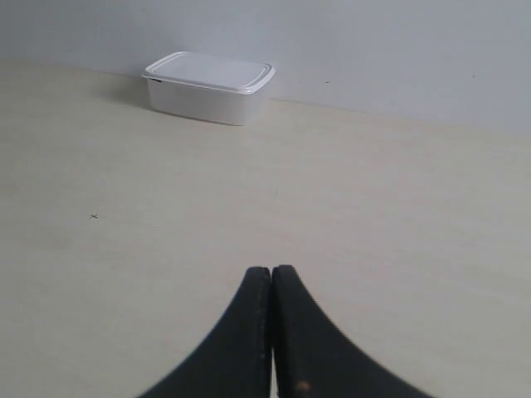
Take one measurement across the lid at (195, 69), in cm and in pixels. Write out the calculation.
Actual size ≈ 19.1 cm
Endpoints: (154, 63), (268, 81)
Size in the image = √((268 - 154)² + (81 - 63)²) = 115 px
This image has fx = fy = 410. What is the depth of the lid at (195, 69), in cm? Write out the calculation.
Depth = focal length · actual size / size in the image = 410 · 19.1 / 115 = 68.1 cm
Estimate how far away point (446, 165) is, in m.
0.547
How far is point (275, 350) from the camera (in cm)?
10.2
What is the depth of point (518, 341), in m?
0.320
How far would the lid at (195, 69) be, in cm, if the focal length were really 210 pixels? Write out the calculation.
Depth = focal length · actual size / size in the image = 210 · 19.1 / 115 = 34.9 cm
